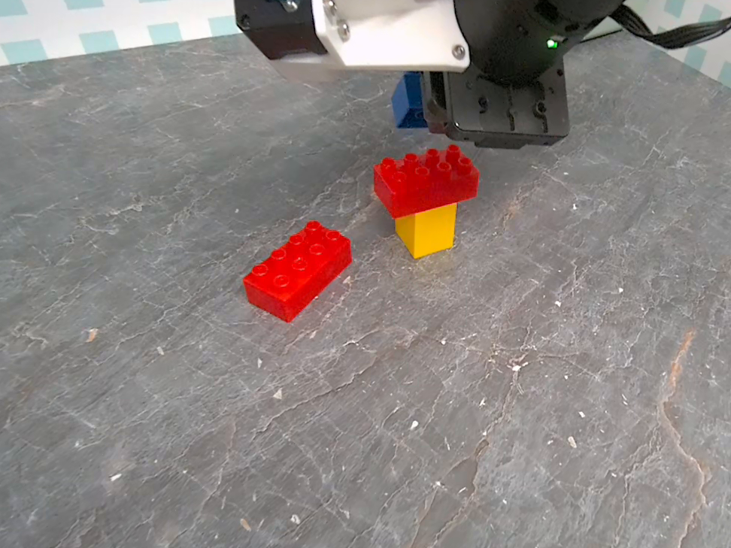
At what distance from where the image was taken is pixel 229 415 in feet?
0.939

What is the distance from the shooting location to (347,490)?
9.86 inches

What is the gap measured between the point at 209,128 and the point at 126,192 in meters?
0.096

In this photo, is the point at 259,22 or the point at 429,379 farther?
the point at 429,379

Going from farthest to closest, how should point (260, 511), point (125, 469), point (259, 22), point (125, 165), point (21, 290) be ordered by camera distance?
point (125, 165) > point (21, 290) > point (125, 469) > point (260, 511) > point (259, 22)

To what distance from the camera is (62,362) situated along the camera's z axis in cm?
31.8

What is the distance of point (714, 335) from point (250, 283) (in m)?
0.304

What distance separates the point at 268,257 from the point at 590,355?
22.4 centimetres

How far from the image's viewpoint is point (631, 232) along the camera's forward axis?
0.375 metres

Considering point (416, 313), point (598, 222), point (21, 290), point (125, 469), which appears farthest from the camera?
point (598, 222)

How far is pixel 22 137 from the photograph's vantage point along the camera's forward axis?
1.571 ft

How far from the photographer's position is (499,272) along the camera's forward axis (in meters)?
0.349

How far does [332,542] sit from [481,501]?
7.2 cm

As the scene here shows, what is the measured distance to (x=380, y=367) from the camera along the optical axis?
30.0 cm

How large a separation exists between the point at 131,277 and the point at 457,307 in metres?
0.203

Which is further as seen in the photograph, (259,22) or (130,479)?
(130,479)

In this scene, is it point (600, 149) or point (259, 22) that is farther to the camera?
point (600, 149)

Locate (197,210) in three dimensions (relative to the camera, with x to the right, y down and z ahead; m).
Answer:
(-0.113, -0.041, 0.409)

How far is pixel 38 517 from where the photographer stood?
10.19 inches

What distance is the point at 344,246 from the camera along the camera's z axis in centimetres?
34.5

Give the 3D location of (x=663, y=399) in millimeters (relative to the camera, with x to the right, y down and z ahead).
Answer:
(178, 71, 268)

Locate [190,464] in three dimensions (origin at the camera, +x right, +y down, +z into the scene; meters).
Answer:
(-0.080, 0.088, 0.269)

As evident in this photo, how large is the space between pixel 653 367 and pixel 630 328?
32mm
